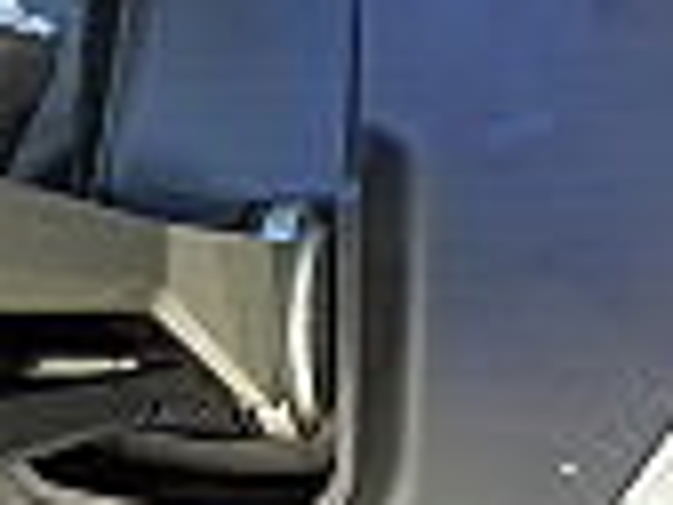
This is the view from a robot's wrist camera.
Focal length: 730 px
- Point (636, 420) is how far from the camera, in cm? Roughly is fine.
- 36 cm.
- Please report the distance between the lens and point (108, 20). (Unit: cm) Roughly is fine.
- 48 cm.
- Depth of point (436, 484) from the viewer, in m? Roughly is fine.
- 0.36 m.
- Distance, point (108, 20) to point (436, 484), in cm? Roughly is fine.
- 36 cm.
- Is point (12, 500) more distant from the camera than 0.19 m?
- Yes.
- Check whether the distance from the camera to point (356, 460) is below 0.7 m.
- Yes.
